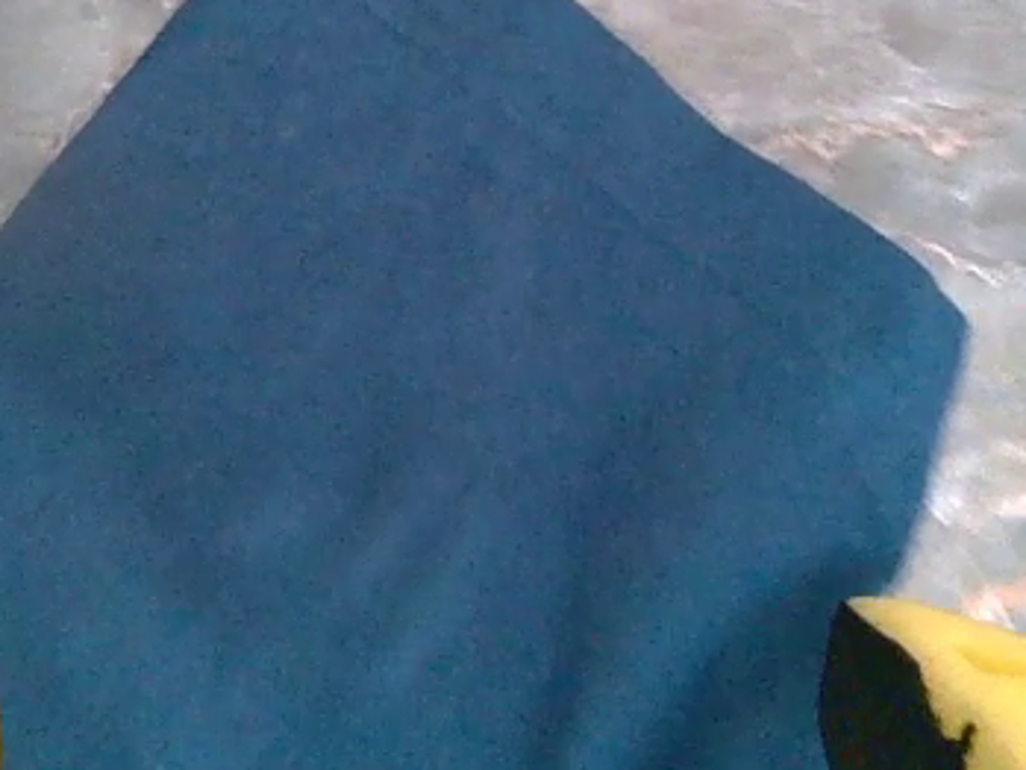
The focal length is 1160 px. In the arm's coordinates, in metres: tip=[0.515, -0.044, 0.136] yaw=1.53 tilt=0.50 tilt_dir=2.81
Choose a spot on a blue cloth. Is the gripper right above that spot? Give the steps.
Blue cloth: pixel (407, 451)
Spot straight below the gripper: (309, 445)
Error right in the picture ~ 0.018 m
Error up in the picture ~ -0.001 m
Picture right, in the arm's axes = (cos(yaw), sin(yaw)) = (cos(1.53), sin(1.53)) = (0.041, 0.999)
Picture up, in the arm's axes = (-sin(yaw), cos(yaw)) = (-0.999, 0.041)
Move = error right * picture right + error up * picture up = 0.018 * (0.041, 0.999) + (-0.001) * (-0.999, 0.041) = (0.002, 0.018) m
Target = tip + move = (0.515, -0.044) + (0.002, 0.018) = (0.517, -0.026) m
Length of the move = sqrt(0.002**2 + 0.018**2) = 0.018 m
Lined up (within 0.02 m)? 0.018 < 0.02, so yes
